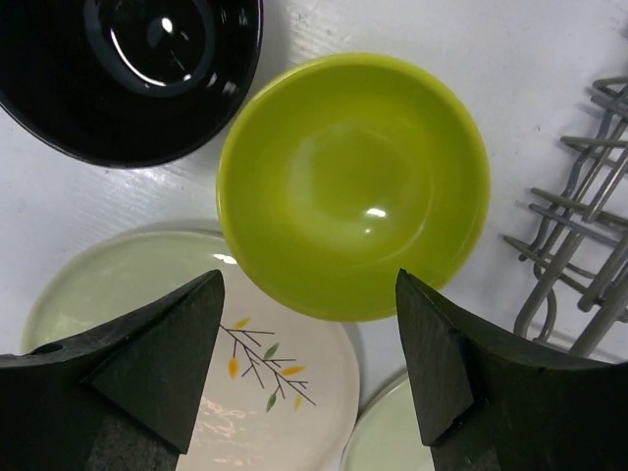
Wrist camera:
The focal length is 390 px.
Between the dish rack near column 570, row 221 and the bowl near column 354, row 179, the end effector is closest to the bowl.
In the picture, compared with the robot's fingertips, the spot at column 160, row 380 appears lower.
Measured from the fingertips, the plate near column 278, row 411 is 146 millimeters away.
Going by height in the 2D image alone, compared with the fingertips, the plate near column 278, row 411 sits lower.
